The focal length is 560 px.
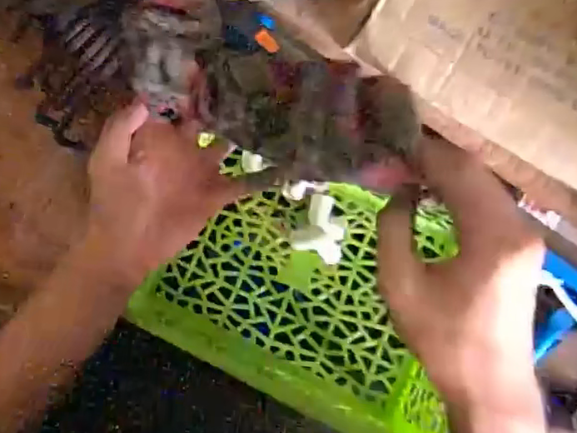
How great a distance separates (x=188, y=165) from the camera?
0.432 metres

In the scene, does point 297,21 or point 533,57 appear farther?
point 297,21

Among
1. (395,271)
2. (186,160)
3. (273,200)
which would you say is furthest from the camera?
(273,200)

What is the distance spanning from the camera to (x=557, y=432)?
97.6cm

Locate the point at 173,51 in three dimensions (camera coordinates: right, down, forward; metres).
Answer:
(-0.076, -0.110, 0.353)

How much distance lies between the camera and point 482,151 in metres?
0.463

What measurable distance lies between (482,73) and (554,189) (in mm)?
118

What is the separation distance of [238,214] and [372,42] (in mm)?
236

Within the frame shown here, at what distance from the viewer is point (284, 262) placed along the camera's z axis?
56.3cm

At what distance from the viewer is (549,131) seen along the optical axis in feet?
1.311

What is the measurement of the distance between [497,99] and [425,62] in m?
0.052

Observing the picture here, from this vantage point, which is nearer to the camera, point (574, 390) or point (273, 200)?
point (273, 200)

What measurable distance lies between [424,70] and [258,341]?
0.964 ft

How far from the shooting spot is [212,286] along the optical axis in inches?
21.75

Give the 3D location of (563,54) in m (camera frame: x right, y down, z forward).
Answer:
(0.178, -0.111, 0.405)

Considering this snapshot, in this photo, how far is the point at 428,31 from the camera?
0.395m

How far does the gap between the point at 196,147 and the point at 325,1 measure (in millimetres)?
159

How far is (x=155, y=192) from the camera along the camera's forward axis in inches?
16.37

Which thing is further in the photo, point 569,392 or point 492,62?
point 569,392

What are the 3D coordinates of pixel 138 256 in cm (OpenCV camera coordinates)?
(-11.4, 2.9, 41.5)

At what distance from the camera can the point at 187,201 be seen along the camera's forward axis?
429mm

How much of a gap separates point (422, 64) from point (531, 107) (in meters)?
0.074

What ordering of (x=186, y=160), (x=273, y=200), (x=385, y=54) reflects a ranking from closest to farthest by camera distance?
1. (x=385, y=54)
2. (x=186, y=160)
3. (x=273, y=200)
